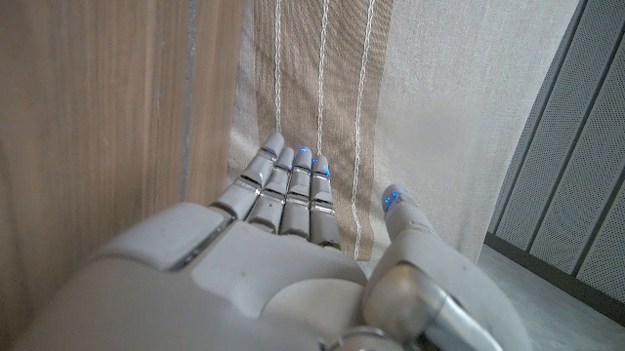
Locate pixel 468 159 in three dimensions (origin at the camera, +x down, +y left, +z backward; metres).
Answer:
(-0.065, -0.443, -0.636)

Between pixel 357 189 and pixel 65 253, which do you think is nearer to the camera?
pixel 65 253

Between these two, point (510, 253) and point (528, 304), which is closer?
point (528, 304)

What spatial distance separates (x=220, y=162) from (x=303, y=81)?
256 mm

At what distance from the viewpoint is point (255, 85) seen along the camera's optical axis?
0.50 meters

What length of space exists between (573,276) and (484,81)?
100.0 centimetres

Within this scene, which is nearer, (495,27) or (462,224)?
(495,27)

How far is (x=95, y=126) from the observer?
142mm

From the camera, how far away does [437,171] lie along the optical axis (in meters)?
0.64

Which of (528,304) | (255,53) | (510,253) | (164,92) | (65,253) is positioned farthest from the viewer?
(510,253)

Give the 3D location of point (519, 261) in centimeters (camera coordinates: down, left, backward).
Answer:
(38.3, -107.2, -115.5)

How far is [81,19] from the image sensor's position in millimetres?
122

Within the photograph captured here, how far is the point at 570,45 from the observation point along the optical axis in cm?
101.8

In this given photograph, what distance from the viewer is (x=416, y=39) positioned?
0.53 m

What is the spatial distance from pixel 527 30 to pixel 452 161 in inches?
13.36

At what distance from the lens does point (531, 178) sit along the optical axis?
1129mm

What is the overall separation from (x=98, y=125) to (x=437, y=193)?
0.73m

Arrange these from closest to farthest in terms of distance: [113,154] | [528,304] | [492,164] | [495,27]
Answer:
[113,154] < [495,27] < [492,164] < [528,304]

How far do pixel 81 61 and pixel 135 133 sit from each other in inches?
2.47

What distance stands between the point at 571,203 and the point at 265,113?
4.486 feet

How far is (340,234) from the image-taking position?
0.62 metres

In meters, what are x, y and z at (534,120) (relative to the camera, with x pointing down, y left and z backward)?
(-0.303, -1.136, -1.137)

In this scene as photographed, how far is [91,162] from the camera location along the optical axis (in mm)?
143
